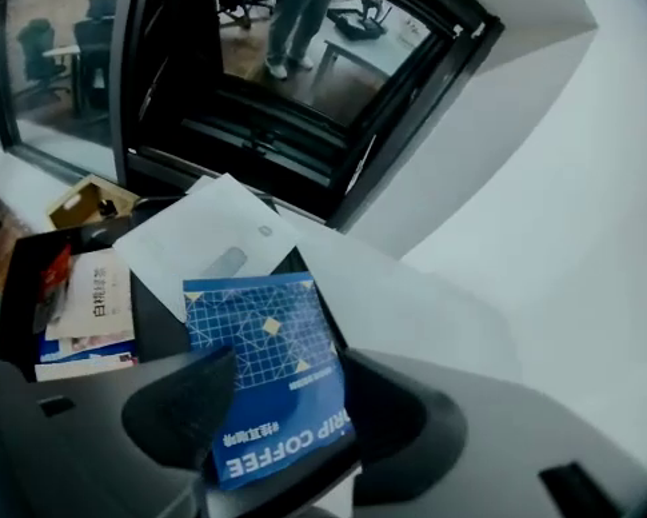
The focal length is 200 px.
**what depth is the surface at x=279, y=286 at
A) 15 cm
B) 8 cm
C) 29 cm
D) 57 cm**
A

**Compare the surface at x=404, y=103 with the surface at x=434, y=323: which one is closer to the camera?
A) the surface at x=404, y=103
B) the surface at x=434, y=323**
B

**Given 70 cm, is the surface at x=454, y=195 nearer the camera than that?
A) No
B) Yes**
B

**Report the depth value at the surface at x=271, y=339.
A) 26 cm
B) 56 cm
C) 6 cm
D) 12 cm**
D

**Need depth of the surface at x=206, y=236 from the camera.
A) 91 cm
B) 14 cm
C) 49 cm
D) 26 cm**
B

**Where along the depth axis is the surface at x=335, y=224, counting from the camera?
A) 35 cm
B) 50 cm
C) 73 cm
D) 105 cm**
C

